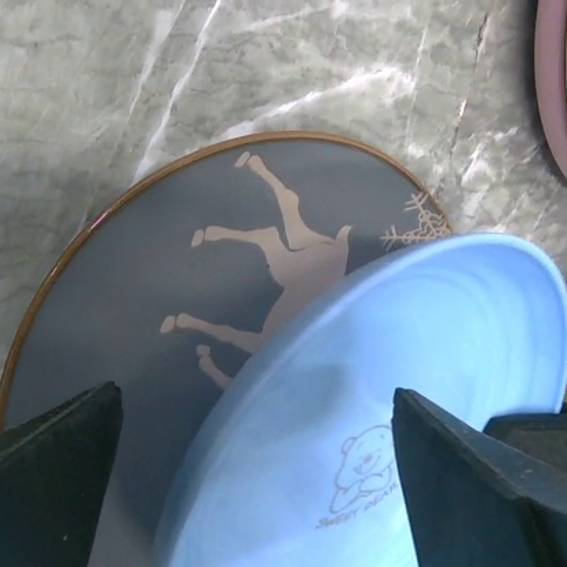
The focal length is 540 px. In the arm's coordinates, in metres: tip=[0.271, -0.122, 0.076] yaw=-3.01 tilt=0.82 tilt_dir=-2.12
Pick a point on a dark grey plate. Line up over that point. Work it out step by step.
Dark grey plate: pixel (214, 251)
Where the gripper would land: (175, 346)
Gap right in the image ≈ 0.015 m
Gap up in the image ≈ 0.034 m
Image right, in the arm's axes = (cos(yaw), sin(yaw)) = (cos(-3.01), sin(-3.01)) = (-0.991, -0.131)
Image up, in the arm's axes = (-sin(yaw), cos(yaw)) = (0.131, -0.991)
Move = gap right × image right + gap up × image up = 0.015 × (-0.991, -0.131) + 0.034 × (0.131, -0.991) = (-0.010, -0.036) m
Goal = tip + move = (0.271, -0.122) + (-0.010, -0.036) = (0.261, -0.158) m
Distance to move = √((-0.010)² + (-0.036)²) = 0.037 m
Lined up already (within 0.02 m)? 0.037 ≥ 0.02, so no
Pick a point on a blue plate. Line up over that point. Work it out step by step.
Blue plate: pixel (286, 560)
Where the gripper would land: (175, 346)
Gap right in the image ≈ 0.024 m
Gap up in the image ≈ -0.077 m
Image right, in the arm's axes = (cos(yaw), sin(yaw)) = (cos(-3.01), sin(-3.01)) = (-0.991, -0.131)
Image up, in the arm's axes = (-sin(yaw), cos(yaw)) = (0.131, -0.991)
Move = gap right × image right + gap up × image up = 0.024 × (-0.991, -0.131) + (-0.077) × (0.131, -0.991) = (-0.034, 0.073) m
Goal = tip + move = (0.271, -0.122) + (-0.034, 0.073) = (0.237, -0.049) m
Distance to move = √((-0.034)² + 0.073²) = 0.081 m
Lined up already (within 0.02 m)? 0.081 ≥ 0.02, so no
